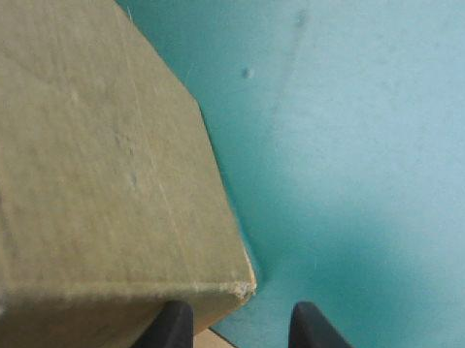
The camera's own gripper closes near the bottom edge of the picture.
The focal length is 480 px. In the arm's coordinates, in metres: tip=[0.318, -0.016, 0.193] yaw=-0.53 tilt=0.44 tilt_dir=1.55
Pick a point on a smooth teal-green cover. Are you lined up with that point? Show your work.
Smooth teal-green cover: at (377, 128)
Spot straight below the gripper: (290, 280)
Offset right in the picture ≈ 0.040 m
Offset up in the picture ≈ 0.076 m
Picture right, in the arm's axes = (cos(yaw), sin(yaw)) = (cos(-0.53), sin(-0.53)) = (0.863, -0.506)
Picture up, in the arm's axes = (-sin(yaw), cos(yaw)) = (0.506, 0.863)
Move = offset right * picture right + offset up * picture up = 0.040 * (0.863, -0.506) + 0.076 * (0.506, 0.863) = (0.073, 0.045) m
New position = tip + move = (0.318, -0.016) + (0.073, 0.045) = (0.391, 0.029) m
Distance to move = sqrt(0.073^2 + 0.045^2) = 0.086 m
Lined up (within 0.02 m)? 0.086 >= 0.02, so no
